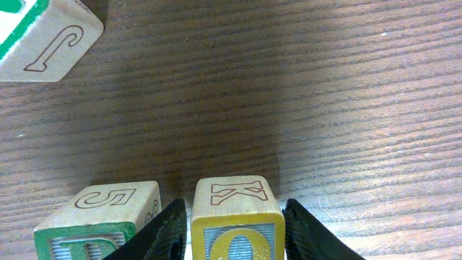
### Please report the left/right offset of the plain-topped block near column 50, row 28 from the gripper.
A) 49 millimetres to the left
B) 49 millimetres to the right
A

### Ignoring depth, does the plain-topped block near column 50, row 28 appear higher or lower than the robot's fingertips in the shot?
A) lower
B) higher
B

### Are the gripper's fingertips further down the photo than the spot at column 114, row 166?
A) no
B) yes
B

